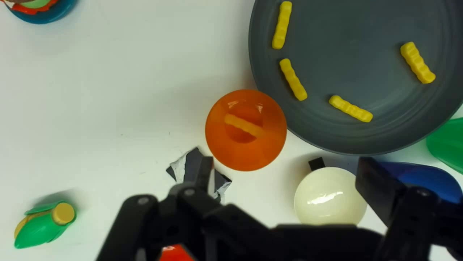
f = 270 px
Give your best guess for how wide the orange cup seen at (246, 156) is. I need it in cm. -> 7.7 cm.
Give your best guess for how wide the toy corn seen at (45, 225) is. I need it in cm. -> 4.4 cm.
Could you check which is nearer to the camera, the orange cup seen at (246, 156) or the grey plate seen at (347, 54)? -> The orange cup.
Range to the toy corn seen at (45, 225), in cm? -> 30.7 cm.
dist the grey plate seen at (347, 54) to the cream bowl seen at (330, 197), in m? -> 0.172 m.
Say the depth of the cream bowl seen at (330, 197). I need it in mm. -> 323 mm.
